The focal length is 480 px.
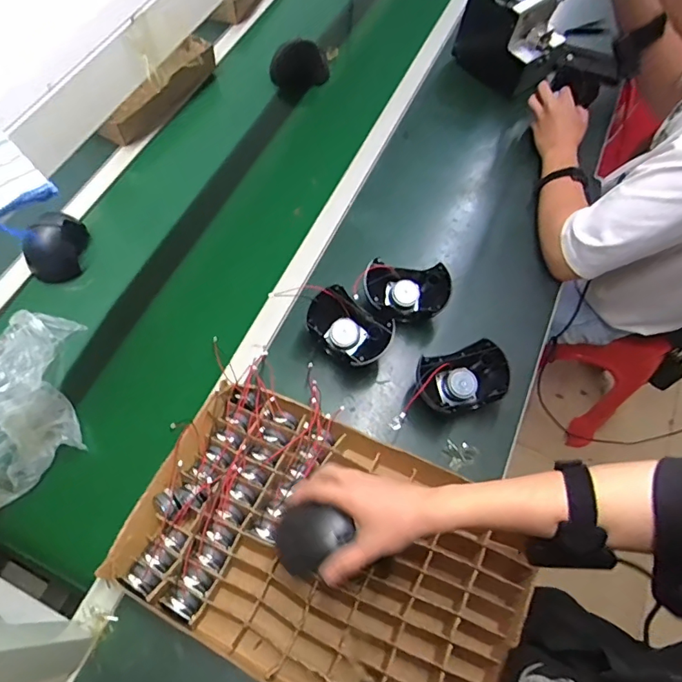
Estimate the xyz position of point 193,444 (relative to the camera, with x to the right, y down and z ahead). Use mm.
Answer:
(-204, 143, 621)

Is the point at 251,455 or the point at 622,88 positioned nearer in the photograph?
the point at 251,455

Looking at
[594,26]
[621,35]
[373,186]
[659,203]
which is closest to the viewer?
[659,203]

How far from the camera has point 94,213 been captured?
0.875 meters

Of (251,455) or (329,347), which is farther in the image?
(329,347)

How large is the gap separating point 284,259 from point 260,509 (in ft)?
1.566

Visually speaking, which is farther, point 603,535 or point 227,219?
point 227,219

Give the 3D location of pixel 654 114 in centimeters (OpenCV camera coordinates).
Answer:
(66.1, -47.7, 115.0)

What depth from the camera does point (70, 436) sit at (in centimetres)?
63.8

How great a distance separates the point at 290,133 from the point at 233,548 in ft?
3.007

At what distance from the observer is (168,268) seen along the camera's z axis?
86.3 cm

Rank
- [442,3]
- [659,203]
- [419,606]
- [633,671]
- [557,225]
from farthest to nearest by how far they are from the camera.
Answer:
[442,3]
[557,225]
[659,203]
[419,606]
[633,671]

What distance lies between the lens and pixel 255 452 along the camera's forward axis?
628 millimetres

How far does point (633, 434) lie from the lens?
1.581 metres

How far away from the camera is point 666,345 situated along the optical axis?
1.197 meters

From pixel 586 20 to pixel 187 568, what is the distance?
4.524ft

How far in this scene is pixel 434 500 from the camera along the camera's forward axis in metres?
0.446

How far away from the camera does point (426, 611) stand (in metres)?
0.598

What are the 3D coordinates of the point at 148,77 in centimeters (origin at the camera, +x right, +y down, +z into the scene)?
(-14.3, -19.1, 35.3)

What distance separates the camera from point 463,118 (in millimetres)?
1164

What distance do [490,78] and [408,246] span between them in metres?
0.518

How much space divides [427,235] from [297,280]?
28.3 centimetres

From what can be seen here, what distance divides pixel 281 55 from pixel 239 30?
0.217 meters
